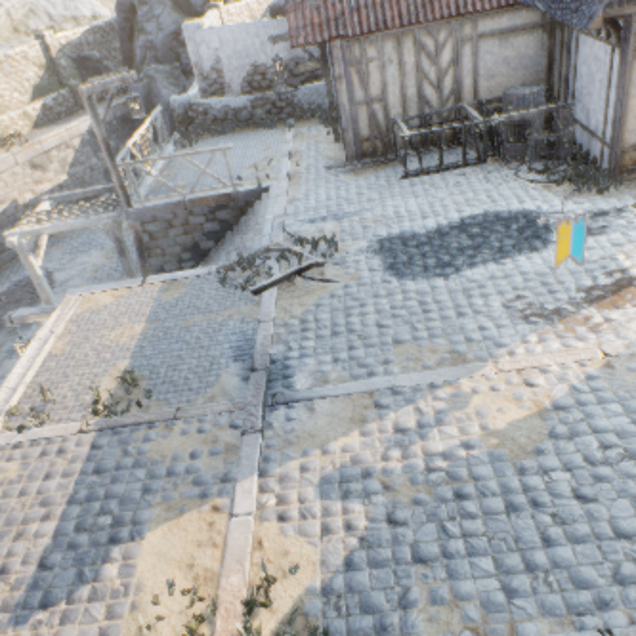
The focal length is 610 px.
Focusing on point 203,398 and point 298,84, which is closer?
point 203,398

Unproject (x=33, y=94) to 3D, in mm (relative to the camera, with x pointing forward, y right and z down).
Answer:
(29828, -12902, -9912)

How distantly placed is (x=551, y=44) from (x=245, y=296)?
10.0 m

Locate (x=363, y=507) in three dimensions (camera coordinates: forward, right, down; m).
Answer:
(6.61, 0.52, 2.14)

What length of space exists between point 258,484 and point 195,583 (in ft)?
4.76

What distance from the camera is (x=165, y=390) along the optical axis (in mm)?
9373

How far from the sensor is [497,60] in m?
15.7

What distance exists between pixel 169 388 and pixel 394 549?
4.72 meters

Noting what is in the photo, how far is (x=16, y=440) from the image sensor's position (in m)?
8.89

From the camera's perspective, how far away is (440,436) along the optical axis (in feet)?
24.2

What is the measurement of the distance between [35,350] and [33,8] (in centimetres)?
3333

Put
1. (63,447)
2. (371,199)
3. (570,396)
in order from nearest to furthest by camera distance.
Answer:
(570,396)
(63,447)
(371,199)

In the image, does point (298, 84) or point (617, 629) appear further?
point (298, 84)

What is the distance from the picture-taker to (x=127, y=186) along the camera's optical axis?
56.7 feet

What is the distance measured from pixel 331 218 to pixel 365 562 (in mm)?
9260

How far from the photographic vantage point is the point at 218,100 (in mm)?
22374

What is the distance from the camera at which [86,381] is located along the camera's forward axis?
10.0 m

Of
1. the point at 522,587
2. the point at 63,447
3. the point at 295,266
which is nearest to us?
the point at 522,587

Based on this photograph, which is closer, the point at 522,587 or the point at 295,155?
the point at 522,587

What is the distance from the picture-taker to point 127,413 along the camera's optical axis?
356 inches

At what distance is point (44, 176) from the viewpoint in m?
26.5

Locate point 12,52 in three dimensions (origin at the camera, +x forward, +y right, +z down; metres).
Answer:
(28.88, -13.29, -11.32)

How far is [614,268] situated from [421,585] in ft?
22.2
